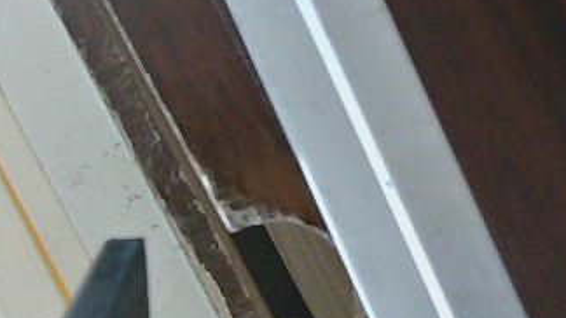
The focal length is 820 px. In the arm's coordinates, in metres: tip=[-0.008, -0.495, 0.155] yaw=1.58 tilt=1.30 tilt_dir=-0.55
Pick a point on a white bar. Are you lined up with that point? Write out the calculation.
White bar: pixel (339, 76)
Where the gripper would land if lowered vertically: right of the image
Error right in the image ≈ -0.027 m
Error up in the image ≈ 0.021 m
Image right, in the arm's axes = (cos(yaw), sin(yaw)) = (cos(1.58), sin(1.58)) = (-0.009, 1.000)
Image up, in the arm's axes = (-sin(yaw), cos(yaw)) = (-1.000, -0.009)
Move = error right · image right + error up · image up = -0.027 · (-0.009, 1.000) + 0.021 · (-1.000, -0.009) = (-0.021, -0.027) m
Goal = tip + move = (-0.008, -0.495) + (-0.021, -0.027) = (-0.029, -0.522) m
Length of the move = √((-0.021)² + (-0.027)²) = 0.034 m
Lined up (within 0.02 m)? 0.034 ≥ 0.02, so no
